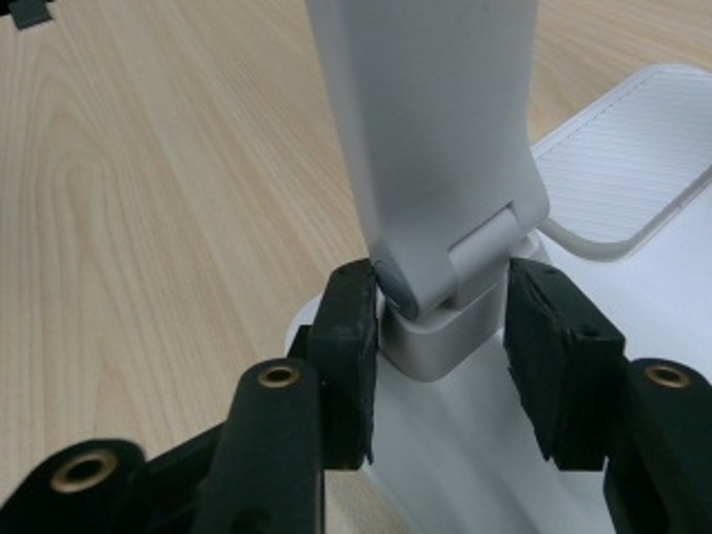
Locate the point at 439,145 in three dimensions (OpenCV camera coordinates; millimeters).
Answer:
(14, -21, 81)

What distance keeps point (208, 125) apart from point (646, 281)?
0.18 metres

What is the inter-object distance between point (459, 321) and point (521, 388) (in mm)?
19

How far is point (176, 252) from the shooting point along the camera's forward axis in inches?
6.65

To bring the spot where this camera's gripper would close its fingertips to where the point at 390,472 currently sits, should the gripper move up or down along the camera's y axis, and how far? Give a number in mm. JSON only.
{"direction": "down", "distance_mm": 41}

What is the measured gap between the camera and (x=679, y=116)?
170mm

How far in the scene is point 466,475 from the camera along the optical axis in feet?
0.33

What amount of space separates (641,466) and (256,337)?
10.5 cm

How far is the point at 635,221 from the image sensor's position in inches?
5.57

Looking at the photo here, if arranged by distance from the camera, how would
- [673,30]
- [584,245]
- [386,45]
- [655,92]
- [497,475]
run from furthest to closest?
[673,30] → [655,92] → [584,245] → [497,475] → [386,45]

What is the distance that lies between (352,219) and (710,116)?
0.14 meters

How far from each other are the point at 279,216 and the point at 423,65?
0.11 metres

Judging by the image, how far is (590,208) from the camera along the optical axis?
0.15m

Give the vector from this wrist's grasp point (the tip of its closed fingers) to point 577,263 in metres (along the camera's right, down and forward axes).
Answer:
(0.047, -0.007, 0.027)

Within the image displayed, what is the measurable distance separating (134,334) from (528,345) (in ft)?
0.39

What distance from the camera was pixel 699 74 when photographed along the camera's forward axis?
0.18 metres

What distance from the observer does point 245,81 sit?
0.765 ft

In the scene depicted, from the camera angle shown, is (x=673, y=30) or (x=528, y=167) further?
(x=673, y=30)

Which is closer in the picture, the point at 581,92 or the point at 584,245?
the point at 584,245

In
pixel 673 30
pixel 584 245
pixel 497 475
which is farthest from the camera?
pixel 673 30

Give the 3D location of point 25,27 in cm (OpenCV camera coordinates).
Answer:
(-20.0, -14.6, 31.3)

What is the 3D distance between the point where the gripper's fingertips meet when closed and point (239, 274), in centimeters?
7.3

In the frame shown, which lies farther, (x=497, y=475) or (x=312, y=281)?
(x=312, y=281)

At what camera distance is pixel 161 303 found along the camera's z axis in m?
0.16

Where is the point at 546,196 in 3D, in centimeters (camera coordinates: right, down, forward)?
(4.2, -1.5, 10.3)

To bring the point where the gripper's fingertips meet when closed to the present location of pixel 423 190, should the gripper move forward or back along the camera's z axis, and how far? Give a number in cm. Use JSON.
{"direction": "back", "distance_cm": 2.6}

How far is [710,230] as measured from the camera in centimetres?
13.6
